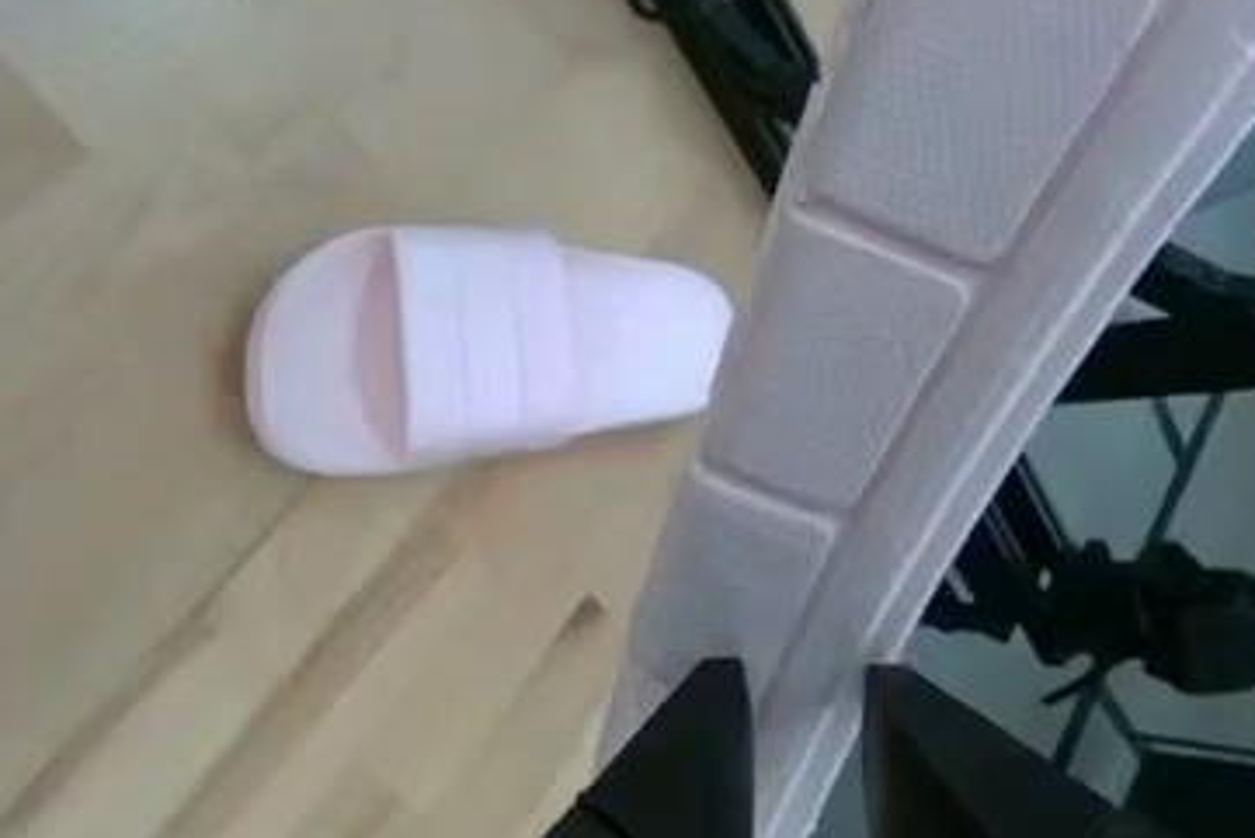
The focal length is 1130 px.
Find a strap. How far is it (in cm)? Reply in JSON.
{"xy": [491, 373], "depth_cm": 45.6}
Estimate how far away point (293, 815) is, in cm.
45.6
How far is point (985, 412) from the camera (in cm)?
10.6
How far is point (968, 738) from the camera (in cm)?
8.6
